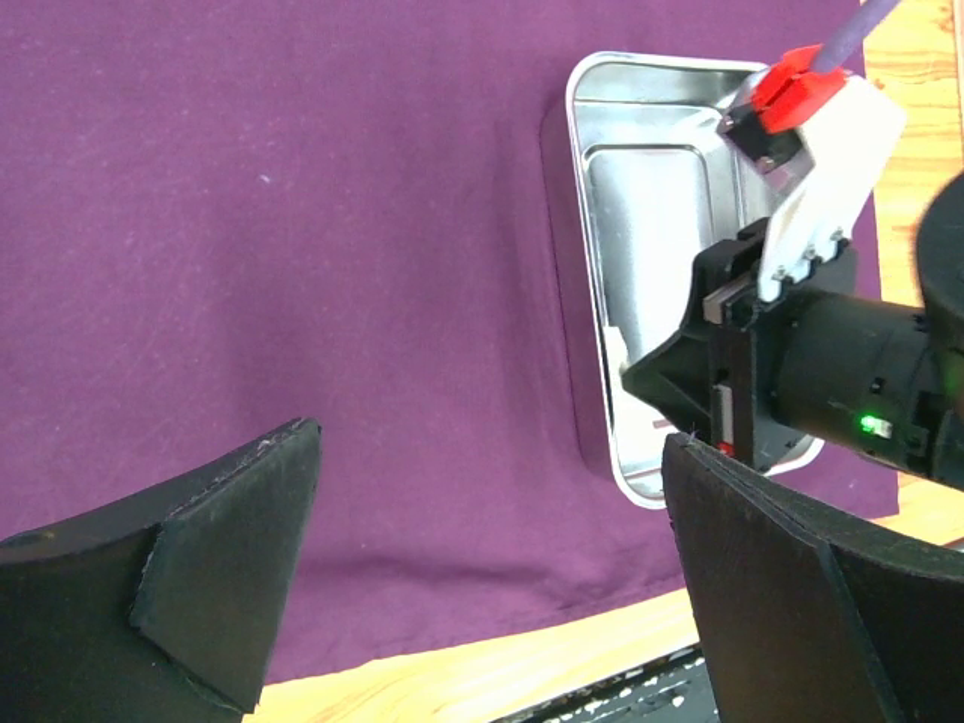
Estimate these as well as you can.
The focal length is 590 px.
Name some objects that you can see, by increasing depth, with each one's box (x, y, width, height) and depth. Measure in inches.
purple cloth: [0, 0, 853, 681]; 10.7 in
silver metal tray: [542, 53, 235, 456]; 14.2 in

